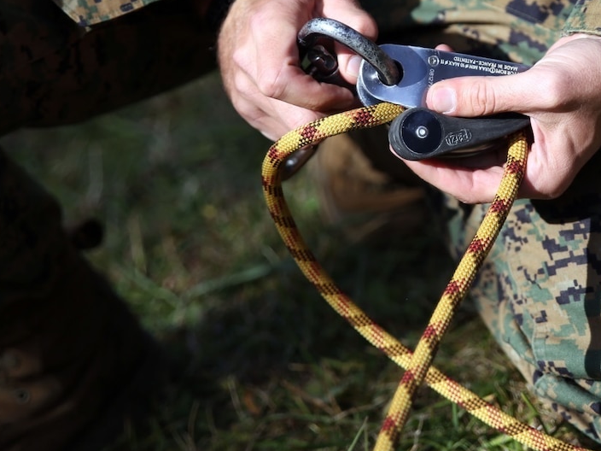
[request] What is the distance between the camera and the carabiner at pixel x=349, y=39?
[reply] Approx. 640 mm.
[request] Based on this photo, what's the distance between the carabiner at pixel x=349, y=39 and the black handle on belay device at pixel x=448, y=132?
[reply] Approx. 66 mm.
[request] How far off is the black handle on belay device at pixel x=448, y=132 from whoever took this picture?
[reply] Approx. 633 mm.
